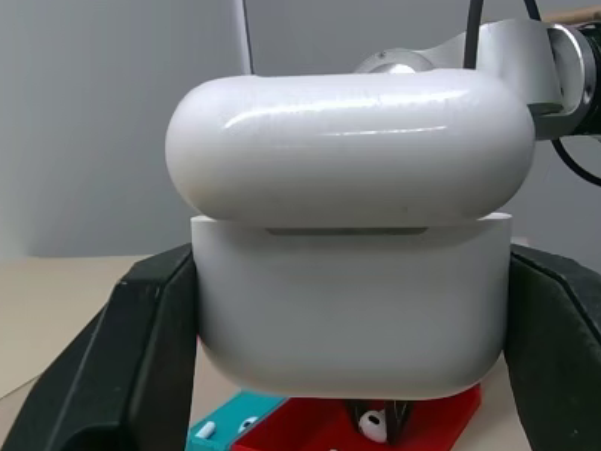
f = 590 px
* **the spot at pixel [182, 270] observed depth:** 88 millimeters
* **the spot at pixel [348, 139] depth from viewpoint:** 75 millimeters
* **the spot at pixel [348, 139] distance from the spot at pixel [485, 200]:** 20 millimeters
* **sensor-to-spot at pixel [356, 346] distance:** 90 millimeters
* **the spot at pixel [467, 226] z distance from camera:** 85 millimeters
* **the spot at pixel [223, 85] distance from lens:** 79 millimeters
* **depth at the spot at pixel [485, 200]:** 79 millimeters
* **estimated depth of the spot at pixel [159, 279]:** 82 millimeters
